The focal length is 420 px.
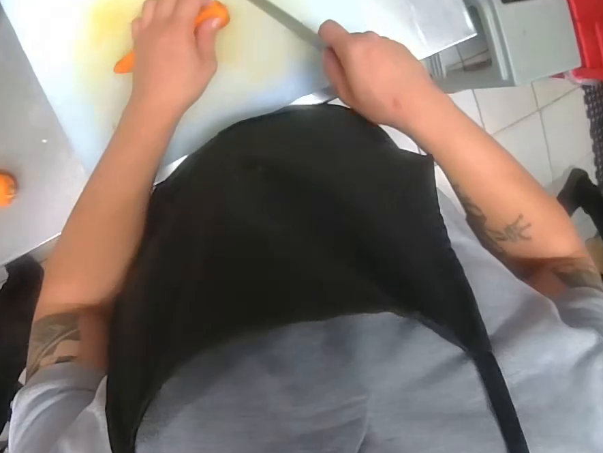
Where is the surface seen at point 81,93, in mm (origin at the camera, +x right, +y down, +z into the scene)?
(-259, -161, 434)

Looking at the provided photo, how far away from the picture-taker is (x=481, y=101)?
4.594ft

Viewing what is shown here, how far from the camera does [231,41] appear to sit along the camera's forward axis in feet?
1.498

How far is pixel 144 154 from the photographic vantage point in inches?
14.65

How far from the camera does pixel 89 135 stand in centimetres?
45.5

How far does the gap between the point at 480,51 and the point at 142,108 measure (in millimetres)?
1367

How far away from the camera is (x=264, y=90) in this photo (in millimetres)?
488

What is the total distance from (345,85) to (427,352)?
27.4 cm

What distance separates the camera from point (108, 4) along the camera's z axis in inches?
15.46

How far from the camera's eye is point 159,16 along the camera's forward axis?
367 millimetres

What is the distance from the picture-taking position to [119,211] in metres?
0.347

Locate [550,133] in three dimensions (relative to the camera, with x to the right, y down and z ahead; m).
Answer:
(1.051, -0.354, 1.480)

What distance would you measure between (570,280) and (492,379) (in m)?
0.199

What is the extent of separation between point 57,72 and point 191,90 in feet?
0.639

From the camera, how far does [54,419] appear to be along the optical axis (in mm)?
223

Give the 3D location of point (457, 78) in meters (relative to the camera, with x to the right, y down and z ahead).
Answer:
(0.482, -0.424, 1.139)

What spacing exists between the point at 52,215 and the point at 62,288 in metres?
0.224
